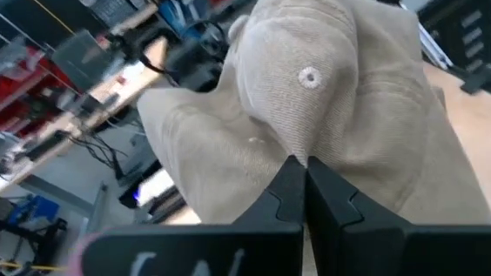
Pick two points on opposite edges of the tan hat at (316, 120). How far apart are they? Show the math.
Real size: about 13.5 cm
Endpoints: (172, 176), (425, 79)
Size in the image = sqrt((425 - 172)^2 + (176 - 79)^2) = 271 px
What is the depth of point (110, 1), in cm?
395.7
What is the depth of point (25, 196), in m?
3.006
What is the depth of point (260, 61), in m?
0.119
